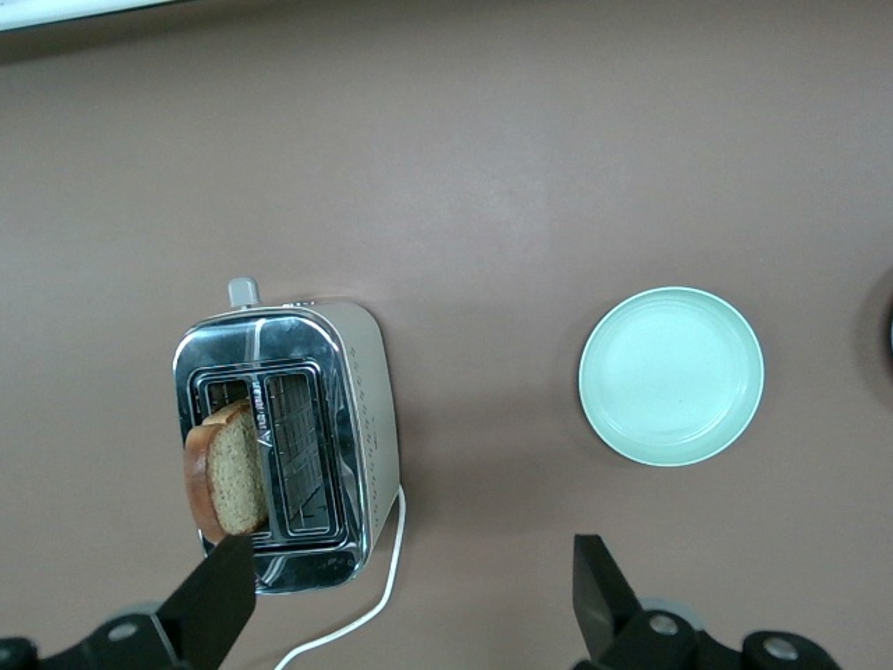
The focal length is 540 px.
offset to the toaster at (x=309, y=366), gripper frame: 0.107 m to the left / 0.017 m up / 0.282 m forward
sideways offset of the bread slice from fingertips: 0.173 m to the left
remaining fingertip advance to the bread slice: 0.260 m
